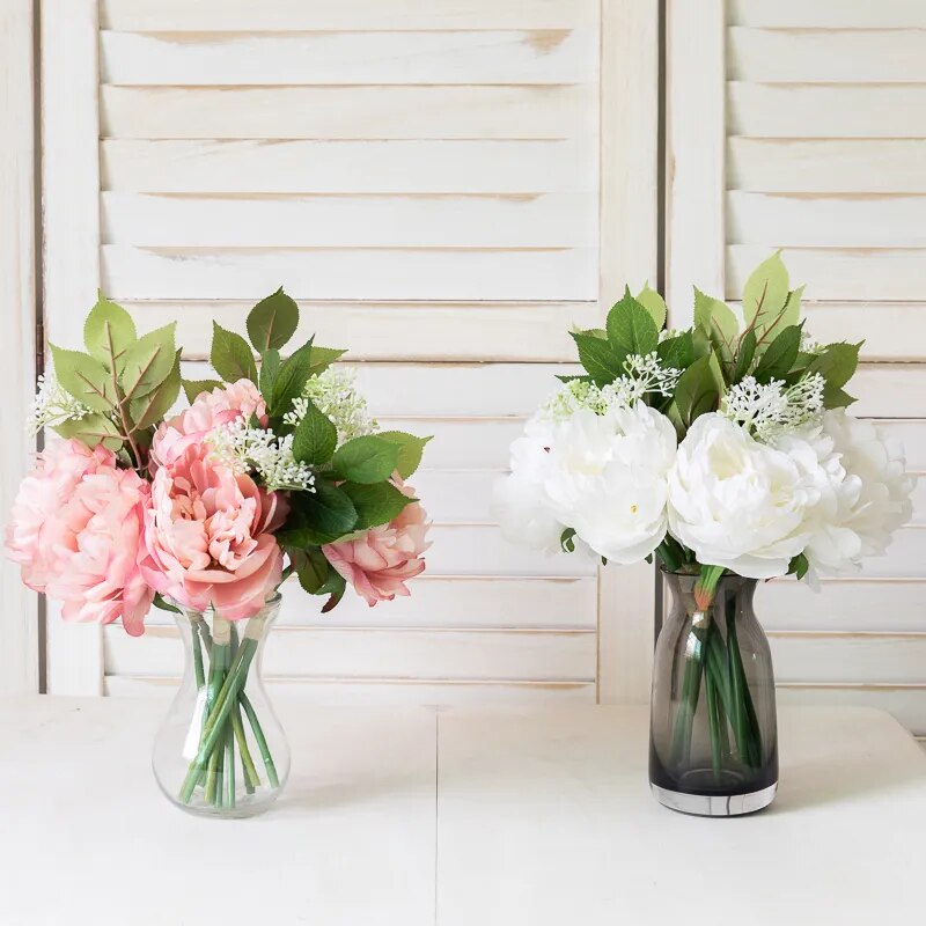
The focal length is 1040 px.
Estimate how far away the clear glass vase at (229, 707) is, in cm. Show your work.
Endpoints: (211, 611), (225, 819)
Physical size: about 17.2 cm
Size in pixels = sqrt((225 - 211)^2 + (819 - 611)^2) = 208 px
Depth = focal length * physical size / size in pixels = 1040 * 17.2 / 208 = 86.0 cm
